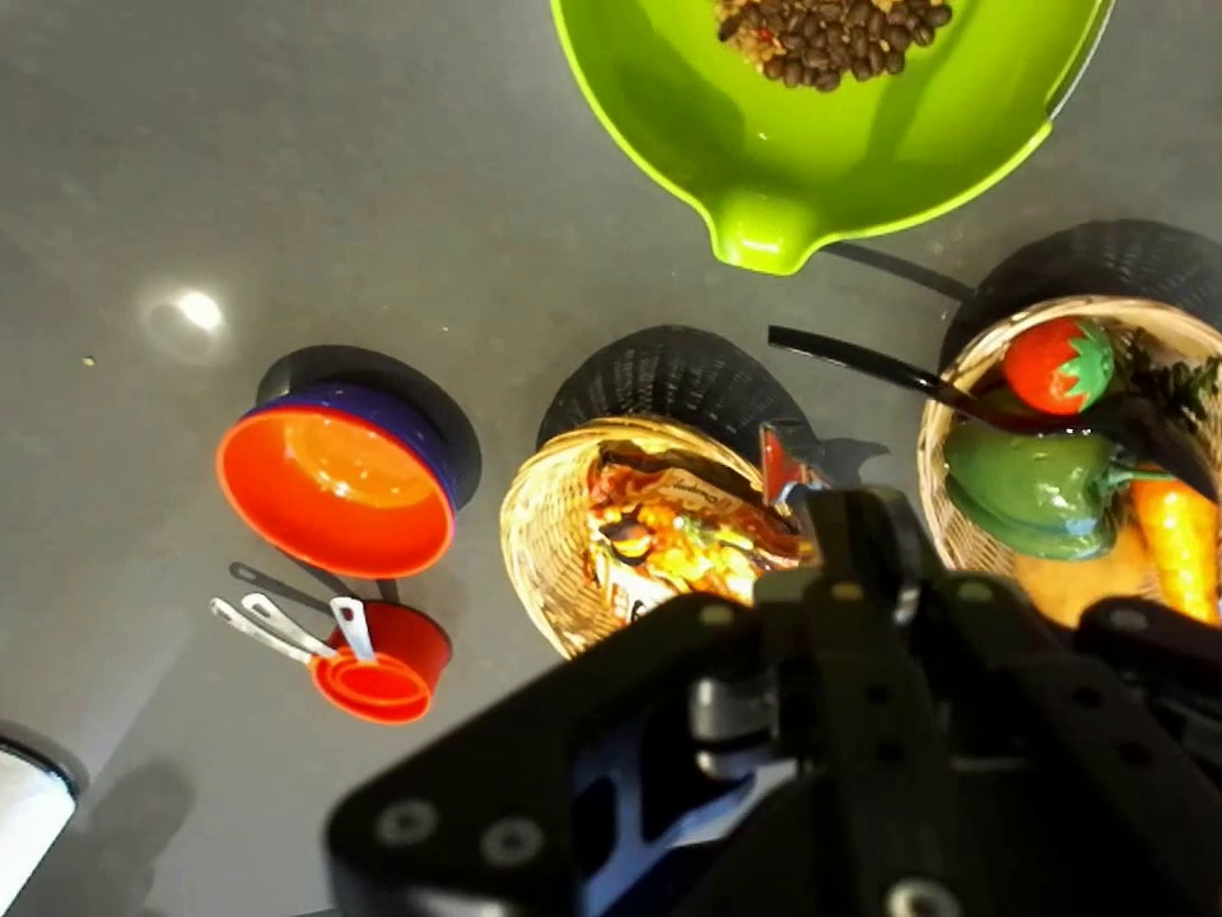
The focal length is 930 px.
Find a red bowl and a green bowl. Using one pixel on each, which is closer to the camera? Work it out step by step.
Red bowl: at (332, 492), depth ≈ 59.5 cm
Green bowl: at (808, 167), depth ≈ 39.6 cm
Comparison: 39.6 < 59.5
Closer to the camera: green bowl
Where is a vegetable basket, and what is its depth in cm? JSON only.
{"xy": [1181, 339], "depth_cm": 40.7}
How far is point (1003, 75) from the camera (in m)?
0.354
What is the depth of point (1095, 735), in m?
0.091
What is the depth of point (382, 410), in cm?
53.2
